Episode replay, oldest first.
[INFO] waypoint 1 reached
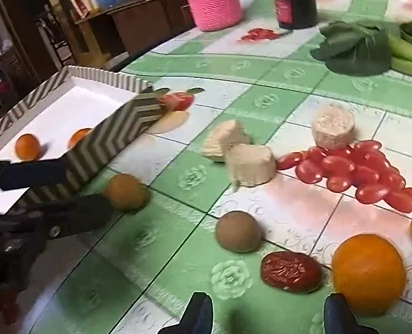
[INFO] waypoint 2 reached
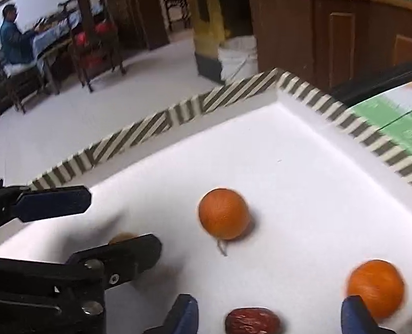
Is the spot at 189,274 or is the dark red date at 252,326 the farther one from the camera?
the spot at 189,274

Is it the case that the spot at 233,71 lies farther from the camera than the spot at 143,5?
no

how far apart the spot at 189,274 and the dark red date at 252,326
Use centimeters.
approx. 5.6 centimetres

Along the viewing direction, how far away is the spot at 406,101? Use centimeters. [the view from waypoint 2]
approx. 29.1 centimetres

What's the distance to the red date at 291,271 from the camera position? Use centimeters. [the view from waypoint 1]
approx. 12.4 centimetres

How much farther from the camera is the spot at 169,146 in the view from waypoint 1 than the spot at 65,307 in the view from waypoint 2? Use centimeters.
16.4 centimetres

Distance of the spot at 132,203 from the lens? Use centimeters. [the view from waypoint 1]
approx. 19.7 centimetres

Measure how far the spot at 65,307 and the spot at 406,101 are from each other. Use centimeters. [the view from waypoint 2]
approx. 36.1 centimetres

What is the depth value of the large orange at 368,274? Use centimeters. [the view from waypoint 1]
approx. 9.9 centimetres

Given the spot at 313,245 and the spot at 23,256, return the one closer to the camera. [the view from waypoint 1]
the spot at 23,256

